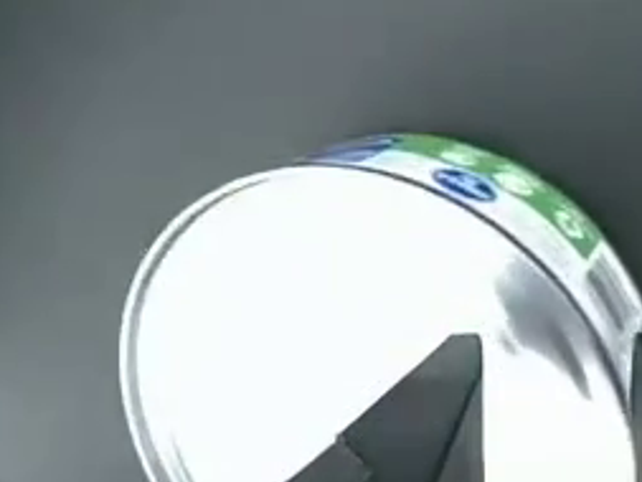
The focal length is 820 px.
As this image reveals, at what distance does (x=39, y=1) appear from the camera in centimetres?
17.0

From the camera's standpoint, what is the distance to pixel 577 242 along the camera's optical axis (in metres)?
0.12

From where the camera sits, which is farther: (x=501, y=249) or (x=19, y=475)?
(x=19, y=475)

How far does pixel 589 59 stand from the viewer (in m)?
0.12

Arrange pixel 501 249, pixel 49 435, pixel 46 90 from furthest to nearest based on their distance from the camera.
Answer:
pixel 49 435 → pixel 46 90 → pixel 501 249

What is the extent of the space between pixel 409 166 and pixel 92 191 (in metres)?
0.08

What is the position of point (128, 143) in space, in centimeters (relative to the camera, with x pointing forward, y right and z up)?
(17.0, -3.7, 1.9)

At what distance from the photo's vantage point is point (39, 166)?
182mm

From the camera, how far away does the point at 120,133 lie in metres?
0.17

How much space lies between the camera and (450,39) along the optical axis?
0.13 meters

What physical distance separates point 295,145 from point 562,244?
0.06 metres

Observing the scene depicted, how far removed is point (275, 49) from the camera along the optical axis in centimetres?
14.9

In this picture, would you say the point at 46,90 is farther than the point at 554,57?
Yes

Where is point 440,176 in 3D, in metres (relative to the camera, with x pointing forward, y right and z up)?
(0.116, 0.017, 0.009)

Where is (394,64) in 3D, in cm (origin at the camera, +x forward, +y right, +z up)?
(13.9, 1.3, 3.0)

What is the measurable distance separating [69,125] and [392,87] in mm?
71

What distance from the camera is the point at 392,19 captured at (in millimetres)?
137

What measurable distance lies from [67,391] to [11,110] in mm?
63

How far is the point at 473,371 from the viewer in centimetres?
9.1

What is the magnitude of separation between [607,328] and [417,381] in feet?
0.12

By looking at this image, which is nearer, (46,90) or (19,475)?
(46,90)

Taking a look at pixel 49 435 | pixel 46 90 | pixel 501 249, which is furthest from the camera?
pixel 49 435
